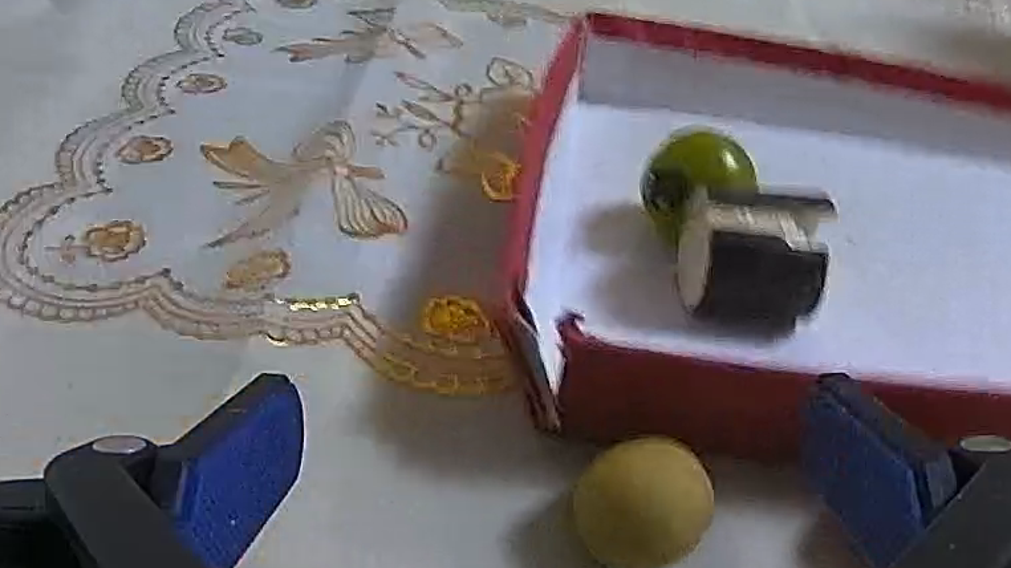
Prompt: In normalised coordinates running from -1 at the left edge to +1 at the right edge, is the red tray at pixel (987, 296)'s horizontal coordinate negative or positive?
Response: positive

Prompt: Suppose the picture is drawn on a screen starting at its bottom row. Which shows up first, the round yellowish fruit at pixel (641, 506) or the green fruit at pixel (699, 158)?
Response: the round yellowish fruit

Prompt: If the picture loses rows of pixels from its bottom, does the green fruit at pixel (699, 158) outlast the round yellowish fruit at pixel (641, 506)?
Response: yes

